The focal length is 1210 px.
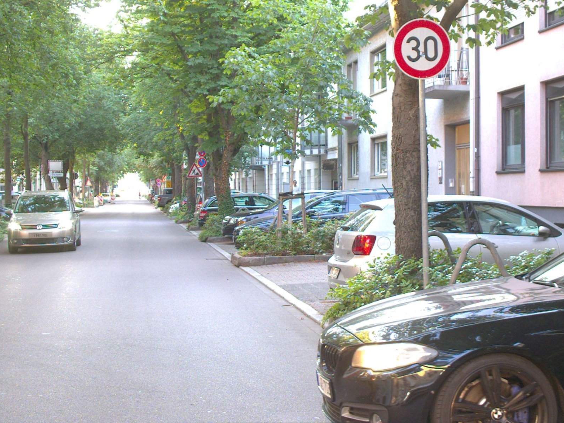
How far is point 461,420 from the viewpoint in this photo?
6.43 meters

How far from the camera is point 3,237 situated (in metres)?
38.0

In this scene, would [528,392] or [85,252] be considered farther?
[85,252]

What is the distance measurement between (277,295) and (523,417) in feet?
39.6

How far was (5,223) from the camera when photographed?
39.0 m

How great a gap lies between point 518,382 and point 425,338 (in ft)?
1.83

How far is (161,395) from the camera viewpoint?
9209mm

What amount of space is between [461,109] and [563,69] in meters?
8.76

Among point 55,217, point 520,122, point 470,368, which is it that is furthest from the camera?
point 55,217

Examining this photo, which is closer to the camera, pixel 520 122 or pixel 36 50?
pixel 520 122

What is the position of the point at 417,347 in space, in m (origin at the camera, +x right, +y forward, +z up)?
(0.74, 6.56, -0.73)

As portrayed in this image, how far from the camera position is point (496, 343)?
6.49m

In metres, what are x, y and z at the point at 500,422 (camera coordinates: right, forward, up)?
(1.18, 6.53, -1.13)

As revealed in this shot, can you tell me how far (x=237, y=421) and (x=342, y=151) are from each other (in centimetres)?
4680

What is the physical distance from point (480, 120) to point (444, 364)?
84.3ft

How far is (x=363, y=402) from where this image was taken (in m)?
6.70

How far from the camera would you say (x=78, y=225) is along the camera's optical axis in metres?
32.1

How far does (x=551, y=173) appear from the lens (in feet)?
86.2

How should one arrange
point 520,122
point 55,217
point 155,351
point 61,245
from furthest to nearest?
point 61,245 → point 55,217 → point 520,122 → point 155,351

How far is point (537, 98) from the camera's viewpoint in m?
27.1

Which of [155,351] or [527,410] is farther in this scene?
[155,351]

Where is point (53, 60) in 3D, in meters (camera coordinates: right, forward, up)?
(-7.91, 41.64, 5.18)

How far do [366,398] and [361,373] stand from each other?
26cm
